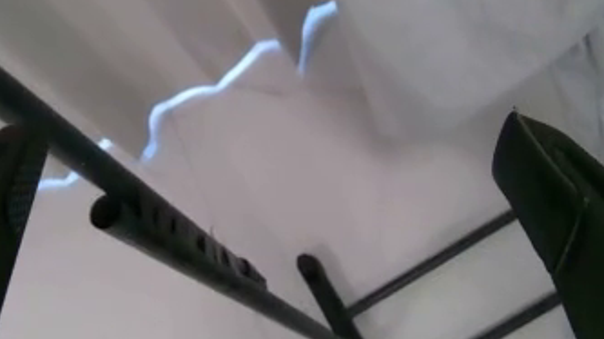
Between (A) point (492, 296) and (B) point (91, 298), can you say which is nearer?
(A) point (492, 296)

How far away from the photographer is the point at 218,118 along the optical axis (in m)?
1.34

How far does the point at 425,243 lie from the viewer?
1.09 metres

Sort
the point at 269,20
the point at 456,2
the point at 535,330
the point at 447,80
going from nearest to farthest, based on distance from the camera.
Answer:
the point at 456,2, the point at 447,80, the point at 535,330, the point at 269,20

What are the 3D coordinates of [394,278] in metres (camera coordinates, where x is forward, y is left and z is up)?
(1.079, -0.159, -0.192)

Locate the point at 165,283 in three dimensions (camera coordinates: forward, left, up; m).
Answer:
(1.209, 0.285, -0.238)

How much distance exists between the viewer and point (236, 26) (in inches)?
49.27

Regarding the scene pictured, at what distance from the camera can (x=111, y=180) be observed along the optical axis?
14.51 inches

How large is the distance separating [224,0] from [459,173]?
56.3 cm

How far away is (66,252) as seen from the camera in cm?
131.7

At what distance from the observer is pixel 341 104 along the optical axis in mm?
1259

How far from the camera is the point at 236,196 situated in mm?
1242

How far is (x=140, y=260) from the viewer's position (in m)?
1.25

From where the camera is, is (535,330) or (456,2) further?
(535,330)

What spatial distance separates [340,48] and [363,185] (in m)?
0.34

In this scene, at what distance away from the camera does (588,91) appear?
1.948ft

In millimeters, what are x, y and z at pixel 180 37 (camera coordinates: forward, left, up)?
(1202, 255, 277)

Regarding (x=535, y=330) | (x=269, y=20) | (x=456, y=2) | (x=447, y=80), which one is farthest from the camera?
(x=269, y=20)

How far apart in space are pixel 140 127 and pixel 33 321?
1.642 feet

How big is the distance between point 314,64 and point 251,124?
7.67 inches

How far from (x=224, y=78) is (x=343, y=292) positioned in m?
0.58

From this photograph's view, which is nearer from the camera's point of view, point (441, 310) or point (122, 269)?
point (441, 310)

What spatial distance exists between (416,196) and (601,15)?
0.68 m
